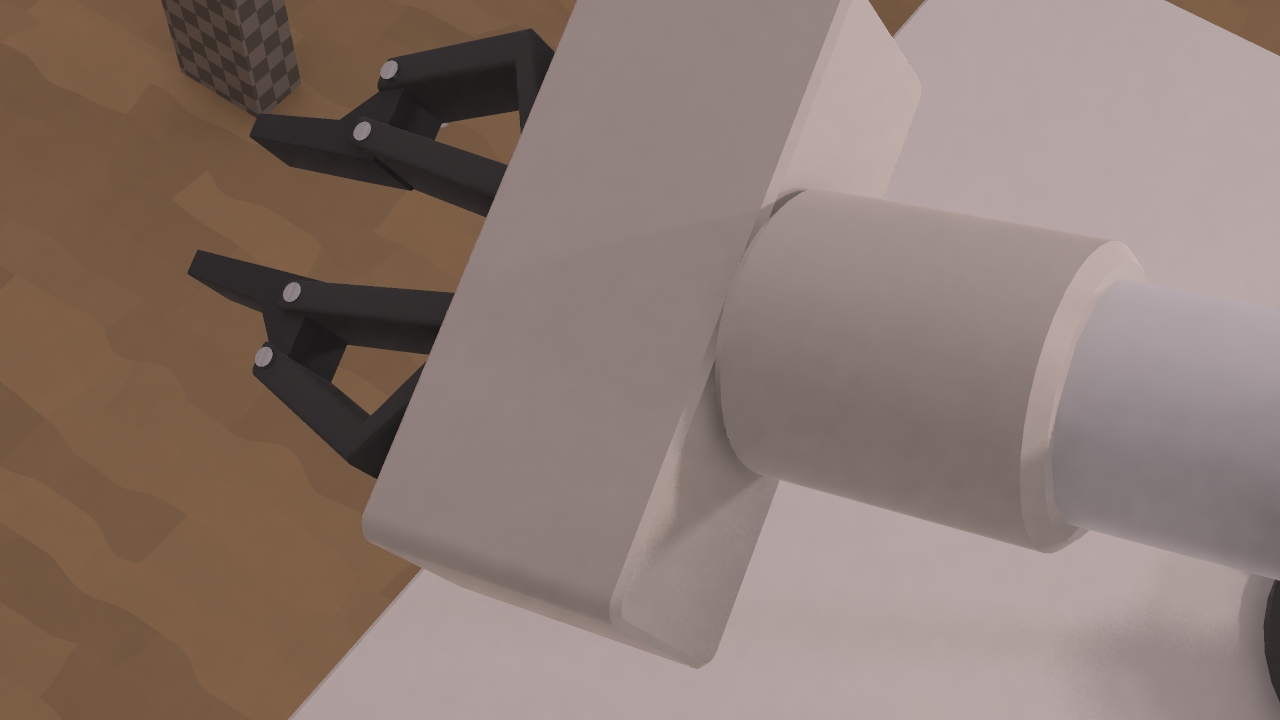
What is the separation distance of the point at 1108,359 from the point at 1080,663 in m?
0.400

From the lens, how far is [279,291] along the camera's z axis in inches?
15.54

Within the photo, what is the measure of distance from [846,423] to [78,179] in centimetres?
178.8

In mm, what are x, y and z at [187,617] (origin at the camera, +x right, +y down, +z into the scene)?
(-416, 237, 1689)

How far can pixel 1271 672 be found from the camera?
2.161 feet

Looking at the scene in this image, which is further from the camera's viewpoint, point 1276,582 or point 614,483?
point 1276,582

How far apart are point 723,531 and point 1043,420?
7.3 cm

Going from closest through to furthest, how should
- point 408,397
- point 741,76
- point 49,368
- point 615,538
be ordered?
1. point 615,538
2. point 741,76
3. point 408,397
4. point 49,368

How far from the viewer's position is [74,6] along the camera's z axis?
2.108 meters

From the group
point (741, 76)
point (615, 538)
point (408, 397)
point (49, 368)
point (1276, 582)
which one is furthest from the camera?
point (49, 368)

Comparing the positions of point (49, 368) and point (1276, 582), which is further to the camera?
point (49, 368)

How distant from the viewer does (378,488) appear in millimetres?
347

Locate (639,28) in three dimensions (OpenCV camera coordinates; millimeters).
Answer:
(0, -65, 359)

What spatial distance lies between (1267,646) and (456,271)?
52.36 inches

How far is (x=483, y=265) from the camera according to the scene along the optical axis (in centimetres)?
35.5

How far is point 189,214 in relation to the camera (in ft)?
6.383

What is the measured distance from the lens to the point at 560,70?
36.4cm

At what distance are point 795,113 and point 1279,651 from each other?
405 mm

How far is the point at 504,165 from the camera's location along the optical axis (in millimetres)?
376

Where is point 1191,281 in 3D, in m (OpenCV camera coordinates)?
(0.229, -0.033, 0.763)

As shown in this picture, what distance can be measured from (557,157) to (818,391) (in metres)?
0.078

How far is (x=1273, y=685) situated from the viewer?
65.7 centimetres
